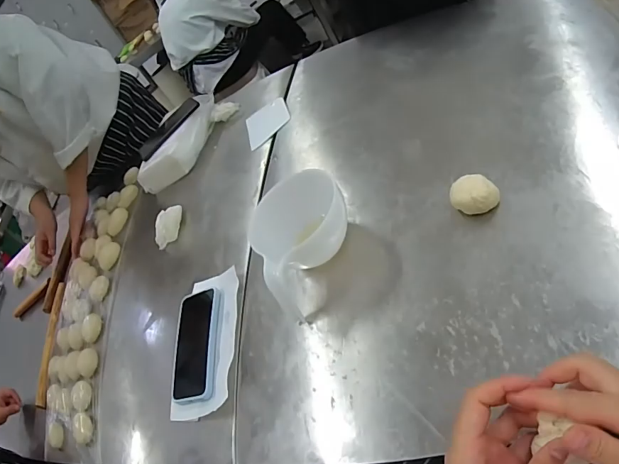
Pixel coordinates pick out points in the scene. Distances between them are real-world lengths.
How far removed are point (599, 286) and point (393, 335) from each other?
0.679 feet

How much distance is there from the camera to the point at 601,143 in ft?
1.34

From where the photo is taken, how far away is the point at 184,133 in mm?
843

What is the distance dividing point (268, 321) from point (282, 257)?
100mm

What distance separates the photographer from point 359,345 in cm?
43.3

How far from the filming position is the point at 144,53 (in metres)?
2.42

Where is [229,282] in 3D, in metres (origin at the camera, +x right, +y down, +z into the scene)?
(-0.109, 0.064, 0.577)

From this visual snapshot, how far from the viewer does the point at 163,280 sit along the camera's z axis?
74.8 centimetres

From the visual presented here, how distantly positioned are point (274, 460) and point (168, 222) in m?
0.45

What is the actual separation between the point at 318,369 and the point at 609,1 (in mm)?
729

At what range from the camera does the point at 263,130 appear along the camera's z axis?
0.78 m

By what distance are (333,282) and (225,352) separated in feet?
0.55

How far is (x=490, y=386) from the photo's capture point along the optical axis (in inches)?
9.08

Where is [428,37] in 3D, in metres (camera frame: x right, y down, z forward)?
(0.192, -0.363, 0.728)

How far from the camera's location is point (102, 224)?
3.006ft

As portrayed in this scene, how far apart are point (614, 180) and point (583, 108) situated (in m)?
0.13

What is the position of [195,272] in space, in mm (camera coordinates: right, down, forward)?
(-183, 57, 668)

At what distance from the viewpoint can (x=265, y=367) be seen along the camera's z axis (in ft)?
1.60
